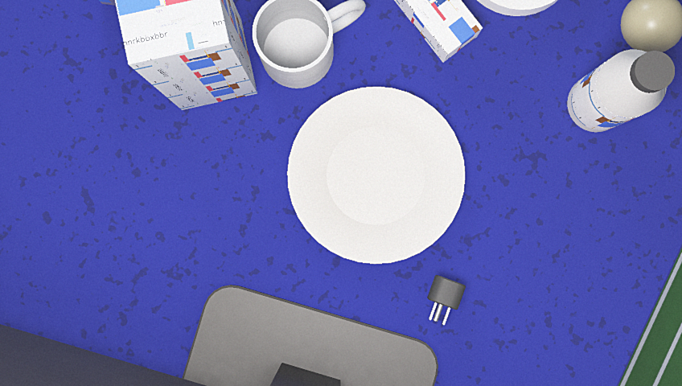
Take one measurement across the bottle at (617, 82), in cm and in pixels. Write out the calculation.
Actual size ≈ 5.1 cm
Endpoints: (604, 62), (639, 115)
Size in pixels = sqrt((639 - 604)^2 + (115 - 62)^2) = 64 px
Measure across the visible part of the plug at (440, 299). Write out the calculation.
Actual size ≈ 2.8 cm
Endpoints: (428, 295), (458, 306)
Size in pixels = sqrt((458 - 428)^2 + (306 - 295)^2) = 32 px
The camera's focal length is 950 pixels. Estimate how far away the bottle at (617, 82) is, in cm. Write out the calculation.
Distance from the camera = focal length * actual size / size in pixels = 950 * 5.1 / 64 = 75.7 cm
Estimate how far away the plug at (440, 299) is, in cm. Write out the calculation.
Distance from the camera = focal length * actual size / size in pixels = 950 * 2.8 / 32 = 83.1 cm
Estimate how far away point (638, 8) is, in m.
0.832
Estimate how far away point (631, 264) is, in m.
0.866
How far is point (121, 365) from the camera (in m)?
0.760
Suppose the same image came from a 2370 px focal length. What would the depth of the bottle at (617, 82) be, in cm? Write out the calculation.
Distance from the camera = focal length * actual size / size in pixels = 2370 * 5.1 / 64 = 188.9 cm
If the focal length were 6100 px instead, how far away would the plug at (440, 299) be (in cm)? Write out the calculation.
Distance from the camera = focal length * actual size / size in pixels = 6100 * 2.8 / 32 = 533.8 cm
